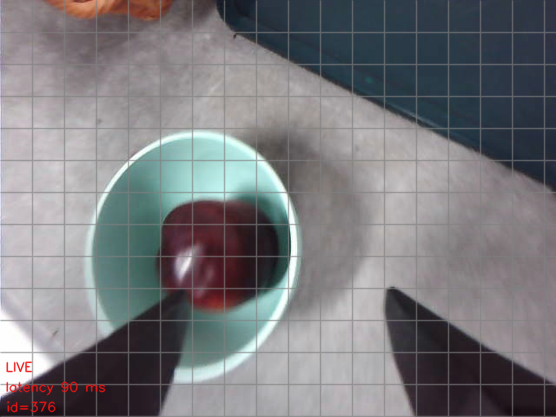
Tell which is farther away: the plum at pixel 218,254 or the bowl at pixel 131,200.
bowl
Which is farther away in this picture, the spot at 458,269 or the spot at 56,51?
spot at 56,51
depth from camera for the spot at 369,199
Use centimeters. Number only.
22.6
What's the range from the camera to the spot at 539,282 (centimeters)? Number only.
19.4
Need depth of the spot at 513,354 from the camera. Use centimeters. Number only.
19.3
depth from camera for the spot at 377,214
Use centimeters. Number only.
22.4
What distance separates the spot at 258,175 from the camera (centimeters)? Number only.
21.8
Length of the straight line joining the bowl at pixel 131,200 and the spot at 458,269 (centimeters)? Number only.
18.6
